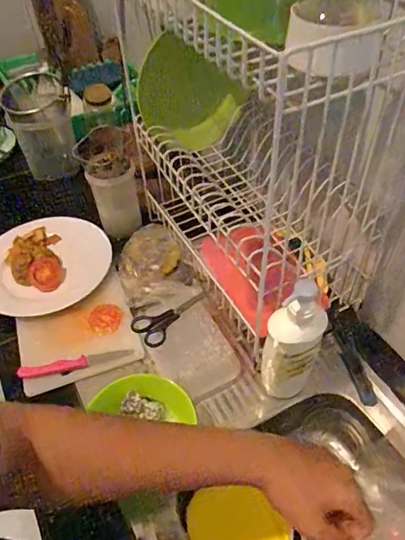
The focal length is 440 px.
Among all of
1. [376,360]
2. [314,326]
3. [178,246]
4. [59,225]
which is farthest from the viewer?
[59,225]

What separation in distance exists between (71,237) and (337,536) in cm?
71.6

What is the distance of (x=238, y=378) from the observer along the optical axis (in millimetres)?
716

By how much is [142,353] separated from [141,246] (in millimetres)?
214

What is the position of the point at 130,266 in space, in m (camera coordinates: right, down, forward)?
(-0.134, -0.006, 0.828)

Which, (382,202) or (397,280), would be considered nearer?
(382,202)

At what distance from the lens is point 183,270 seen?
80.0 centimetres

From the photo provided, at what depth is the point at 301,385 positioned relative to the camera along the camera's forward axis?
2.272ft

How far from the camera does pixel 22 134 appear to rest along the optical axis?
41.56 inches

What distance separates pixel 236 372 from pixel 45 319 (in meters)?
0.359

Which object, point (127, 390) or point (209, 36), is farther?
point (127, 390)

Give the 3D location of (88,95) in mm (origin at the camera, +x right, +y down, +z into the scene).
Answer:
(-255, -391, 995)

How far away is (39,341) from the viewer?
0.781 meters

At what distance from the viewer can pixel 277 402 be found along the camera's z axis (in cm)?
69.1

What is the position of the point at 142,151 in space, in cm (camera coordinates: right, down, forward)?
(-11.3, -22.5, 84.0)

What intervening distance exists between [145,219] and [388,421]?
57.6 cm

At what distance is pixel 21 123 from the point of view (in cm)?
102.7

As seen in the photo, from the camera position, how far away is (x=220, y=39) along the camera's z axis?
1.439 ft

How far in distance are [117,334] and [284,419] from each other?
0.308 m

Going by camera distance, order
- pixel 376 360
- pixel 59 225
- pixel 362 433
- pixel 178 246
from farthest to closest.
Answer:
1. pixel 59 225
2. pixel 178 246
3. pixel 376 360
4. pixel 362 433

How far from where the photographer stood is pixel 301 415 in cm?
67.5

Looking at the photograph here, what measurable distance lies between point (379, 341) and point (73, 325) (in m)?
0.529

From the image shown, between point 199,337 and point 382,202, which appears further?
point 199,337
